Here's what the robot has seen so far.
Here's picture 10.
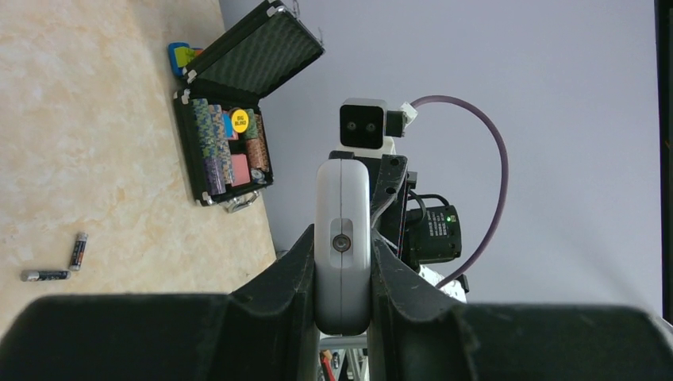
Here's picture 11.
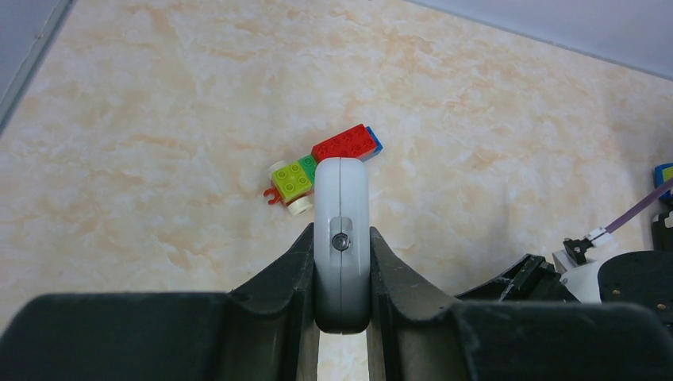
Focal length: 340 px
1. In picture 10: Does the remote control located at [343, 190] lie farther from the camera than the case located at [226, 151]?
no
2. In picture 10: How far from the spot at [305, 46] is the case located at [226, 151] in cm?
27.3 cm
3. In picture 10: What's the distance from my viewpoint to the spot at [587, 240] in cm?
82.6 cm
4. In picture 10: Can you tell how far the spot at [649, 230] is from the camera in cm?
79.7 cm
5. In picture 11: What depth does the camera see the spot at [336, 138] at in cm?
36.3 cm
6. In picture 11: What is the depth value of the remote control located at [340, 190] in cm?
10.5 cm
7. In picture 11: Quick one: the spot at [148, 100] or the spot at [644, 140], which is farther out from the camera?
the spot at [644, 140]
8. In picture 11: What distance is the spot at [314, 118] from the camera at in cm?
44.4 cm
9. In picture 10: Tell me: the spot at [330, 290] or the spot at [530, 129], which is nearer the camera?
the spot at [330, 290]
